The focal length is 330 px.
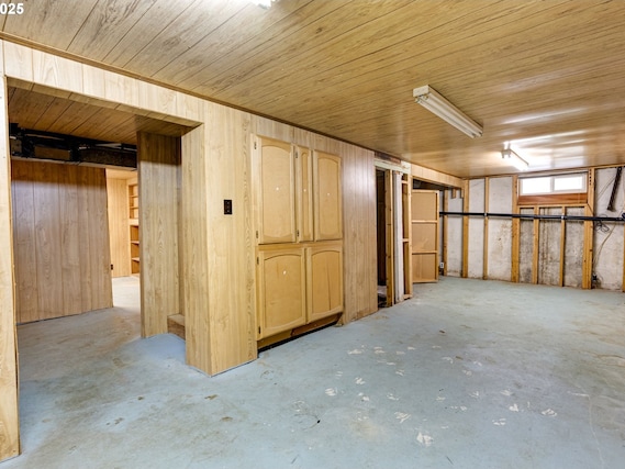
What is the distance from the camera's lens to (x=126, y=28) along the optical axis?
1.73 meters

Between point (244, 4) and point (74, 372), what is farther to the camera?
point (74, 372)

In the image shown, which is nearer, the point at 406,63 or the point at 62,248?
the point at 406,63

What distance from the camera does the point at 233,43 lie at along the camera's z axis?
1864mm

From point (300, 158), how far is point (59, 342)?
3.13 m

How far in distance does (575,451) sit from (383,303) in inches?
130

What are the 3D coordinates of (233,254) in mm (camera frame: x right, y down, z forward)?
(-668, 168, 2876)

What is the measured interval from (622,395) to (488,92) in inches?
93.8

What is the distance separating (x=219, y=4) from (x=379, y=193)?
5342mm

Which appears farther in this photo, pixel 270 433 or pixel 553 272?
pixel 553 272

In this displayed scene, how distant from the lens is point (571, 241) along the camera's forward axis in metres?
6.08

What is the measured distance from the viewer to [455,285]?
641cm

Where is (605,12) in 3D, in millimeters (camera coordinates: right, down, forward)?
(1396, -1055, 1538)

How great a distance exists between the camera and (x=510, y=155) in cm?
450

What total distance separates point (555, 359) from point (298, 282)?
7.98 feet

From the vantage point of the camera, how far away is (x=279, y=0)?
150 cm

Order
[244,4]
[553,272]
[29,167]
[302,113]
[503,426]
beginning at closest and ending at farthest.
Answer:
[244,4]
[503,426]
[302,113]
[29,167]
[553,272]

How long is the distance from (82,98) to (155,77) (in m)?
0.46

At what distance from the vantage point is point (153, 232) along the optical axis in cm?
372

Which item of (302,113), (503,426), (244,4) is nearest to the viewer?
(244,4)

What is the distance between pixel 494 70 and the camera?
7.10 feet

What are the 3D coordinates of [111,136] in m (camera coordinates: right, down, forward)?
(-2.42, -1.18, 4.15)

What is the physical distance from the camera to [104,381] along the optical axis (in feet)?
8.74
